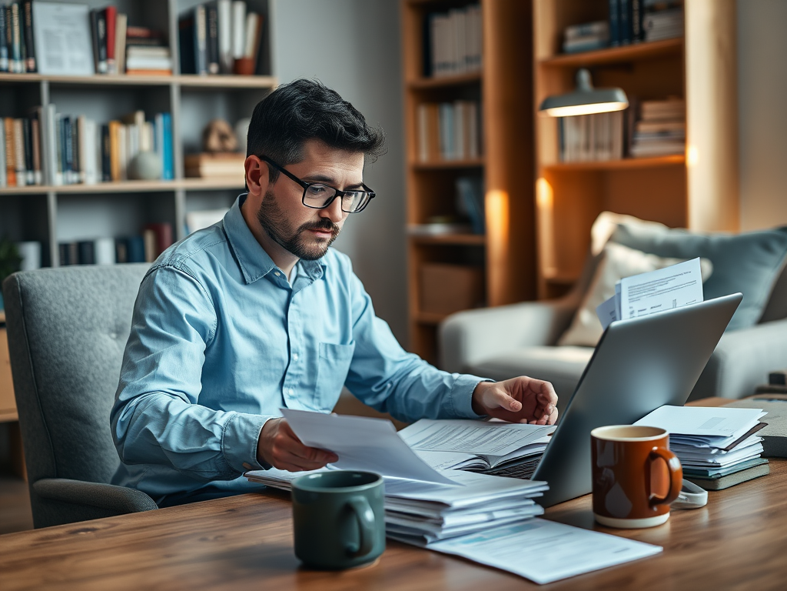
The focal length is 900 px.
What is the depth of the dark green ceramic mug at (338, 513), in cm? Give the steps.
Endpoints: (338, 470), (338, 569)
True span ~ 9.1 cm
Span in pixels = 569 - 470 = 99 px
Depth = focal length * true span / span in pixels = 900 * 9.1 / 99 = 82.7 cm
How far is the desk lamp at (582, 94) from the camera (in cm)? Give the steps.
Endpoints: (539, 107), (627, 99)
True span ~ 31.8 cm
Span in pixels = sqrt((627 - 539)**2 + (107 - 99)**2) = 88 px
Depth = focal length * true span / span in pixels = 900 * 31.8 / 88 = 325.2 cm
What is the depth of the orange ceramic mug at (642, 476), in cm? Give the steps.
Endpoints: (636, 425), (636, 528)
True span ~ 10.5 cm
Span in pixels = 528 - 425 = 103 px
Depth = focal length * true span / span in pixels = 900 * 10.5 / 103 = 91.7 cm
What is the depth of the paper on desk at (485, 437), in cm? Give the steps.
Endpoints: (398, 431), (535, 441)
True span ~ 18.9 cm
Span in pixels = sqrt((535 - 398)**2 + (441 - 431)**2) = 137 px
Depth = focal length * true span / span in pixels = 900 * 18.9 / 137 = 124.2 cm
